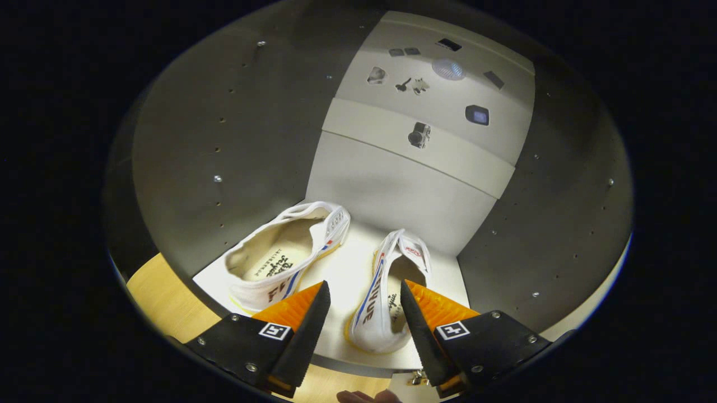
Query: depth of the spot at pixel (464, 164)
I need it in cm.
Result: 27.7 centimetres
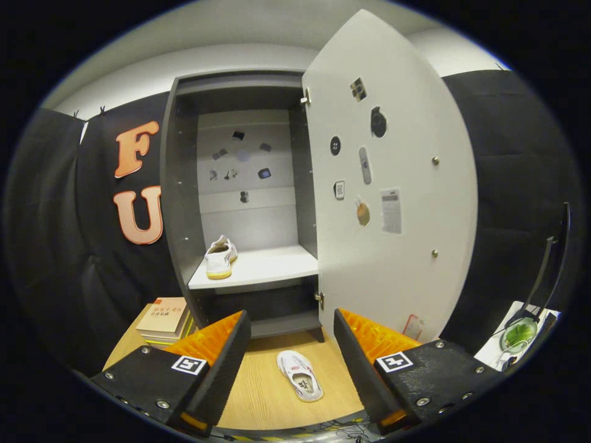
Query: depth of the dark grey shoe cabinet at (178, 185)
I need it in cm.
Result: 45.5 centimetres
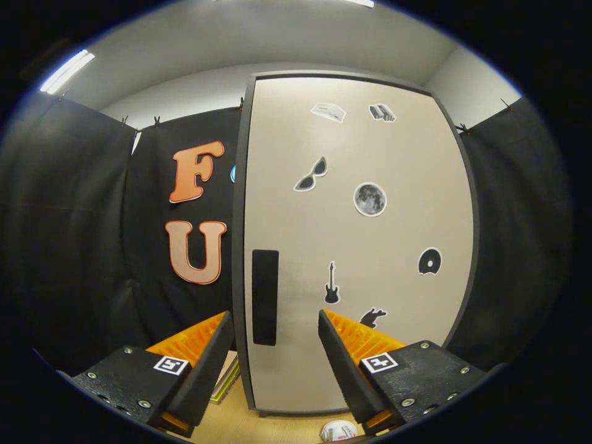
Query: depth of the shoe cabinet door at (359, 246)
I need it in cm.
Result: 23.9 centimetres
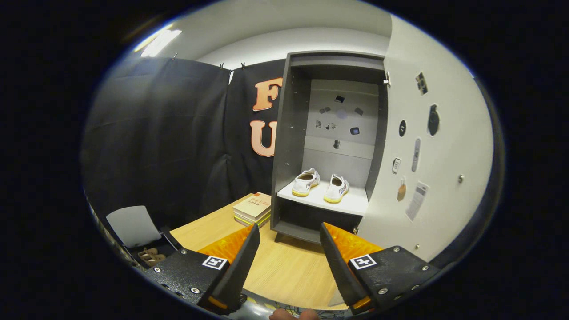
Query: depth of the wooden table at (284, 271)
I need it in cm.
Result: 42.6 centimetres
